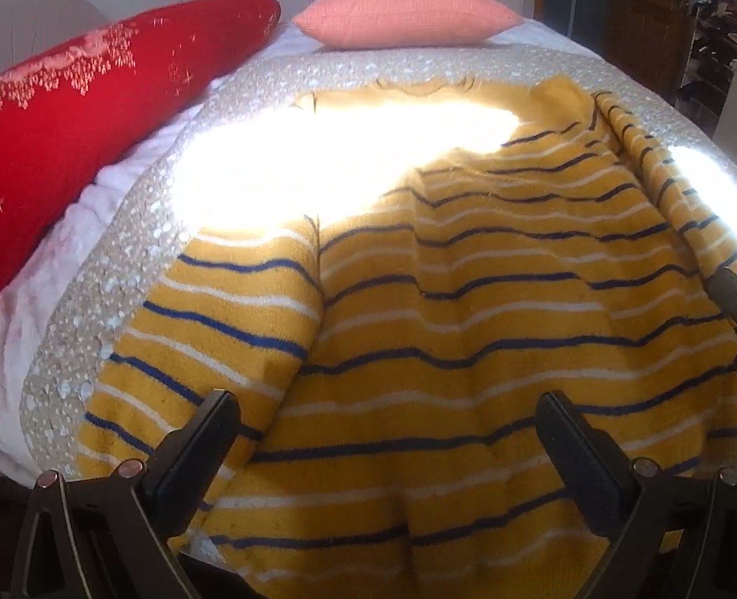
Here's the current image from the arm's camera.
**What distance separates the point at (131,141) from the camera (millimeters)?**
I'd estimate 387mm.

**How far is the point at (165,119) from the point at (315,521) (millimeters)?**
Estimated: 577mm.

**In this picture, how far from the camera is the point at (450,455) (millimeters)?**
Approximately 131mm.

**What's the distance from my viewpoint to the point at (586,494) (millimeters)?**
Its depth is about 66mm.

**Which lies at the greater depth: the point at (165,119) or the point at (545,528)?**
The point at (165,119), it's more distant.

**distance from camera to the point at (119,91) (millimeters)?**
That's 316mm.

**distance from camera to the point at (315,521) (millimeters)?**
About 122mm from the camera.

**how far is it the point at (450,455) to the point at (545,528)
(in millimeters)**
About 54mm.

